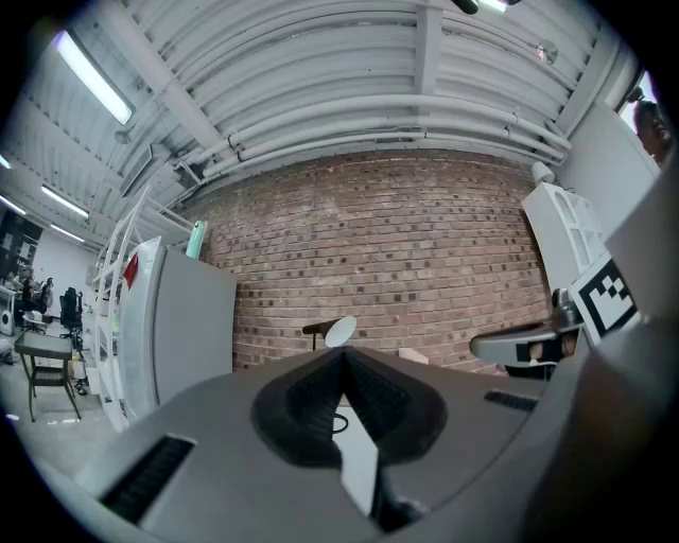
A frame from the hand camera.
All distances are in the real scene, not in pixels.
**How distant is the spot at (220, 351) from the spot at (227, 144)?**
145.7 centimetres

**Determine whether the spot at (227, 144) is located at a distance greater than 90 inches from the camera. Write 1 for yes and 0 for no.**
0

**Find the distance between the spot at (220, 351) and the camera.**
70.5 centimetres

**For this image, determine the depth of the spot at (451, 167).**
101.9 centimetres

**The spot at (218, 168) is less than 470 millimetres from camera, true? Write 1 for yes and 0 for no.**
0

